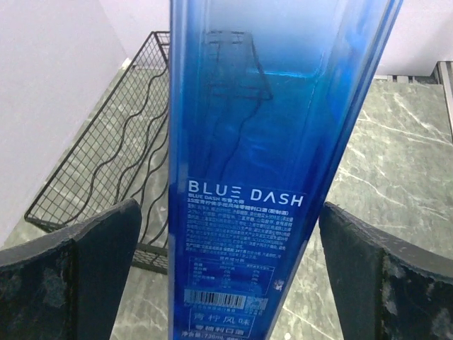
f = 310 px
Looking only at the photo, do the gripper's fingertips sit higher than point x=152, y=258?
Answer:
Yes
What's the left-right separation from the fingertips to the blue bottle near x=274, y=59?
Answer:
Right by 1.6 centimeters
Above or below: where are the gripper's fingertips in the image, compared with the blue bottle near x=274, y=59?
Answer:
Below
